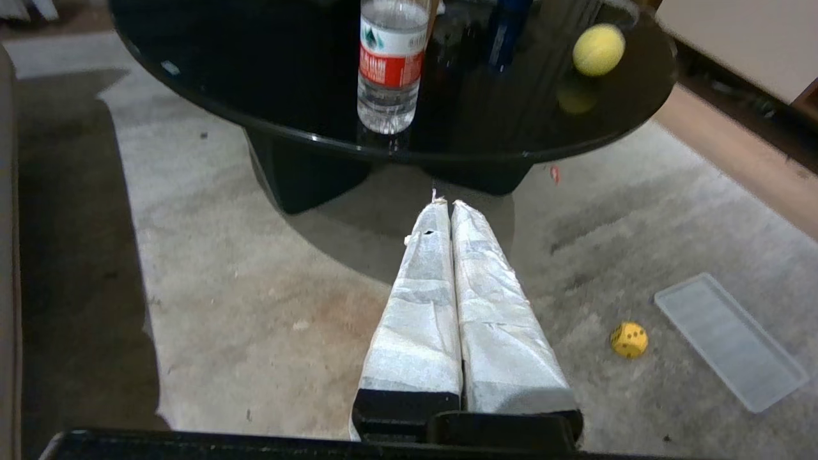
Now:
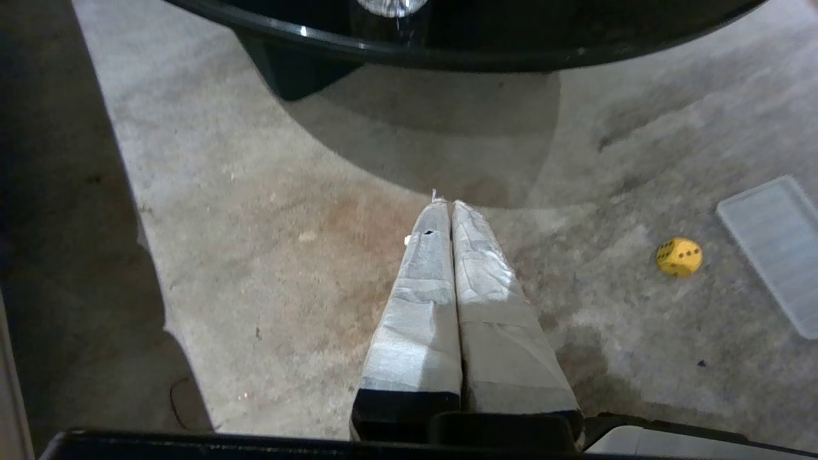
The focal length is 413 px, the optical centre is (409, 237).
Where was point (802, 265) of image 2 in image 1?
[735, 347]
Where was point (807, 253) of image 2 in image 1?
[737, 336]
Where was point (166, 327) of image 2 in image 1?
[159, 410]
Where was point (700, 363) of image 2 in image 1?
[666, 438]
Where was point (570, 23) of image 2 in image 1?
[503, 140]
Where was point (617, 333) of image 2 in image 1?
[586, 411]
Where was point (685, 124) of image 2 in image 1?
[617, 234]
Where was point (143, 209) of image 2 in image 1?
[152, 302]
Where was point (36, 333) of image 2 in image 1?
[26, 418]
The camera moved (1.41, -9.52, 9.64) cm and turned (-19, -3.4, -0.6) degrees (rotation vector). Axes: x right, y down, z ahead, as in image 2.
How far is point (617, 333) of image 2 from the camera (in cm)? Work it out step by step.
Match in image 1: (586, 411)
Lens distortion: small
With the camera's turn undone = (586, 411) rotated by (19, 3.4, 0.6) degrees = (600, 269)
Disparity in y = 269 − 333 = -64 px
Pixels from centre = 269 − 237 = 32 px
Depth = (focal length × move down − pixels from centre × move ahead) / disparity = (413 × (-9.52) − 32 × 9.64) / (-64) = (-3931.76 − 308.48) / (-64) = -4240.24 / (-64) = 66.3 cm
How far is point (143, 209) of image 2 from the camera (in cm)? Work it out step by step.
Match in image 1: (152, 302)
Lens distortion: small
With the camera's turn undone = (152, 302) rotated by (19, 3.4, 0.6) degrees = (184, 161)
Disparity in y = 161 − 209 = -48 px
Pixels from centre = 161 − 237 = -76 px
Depth = (focal length × move down − pixels from centre × move ahead) / disparity = (413 × (-9.52) − (-76) × 9.64) / (-48) = (-3931.76 − (-732.64)) / (-48) = -3199.12 / (-48) = 66.6 cm
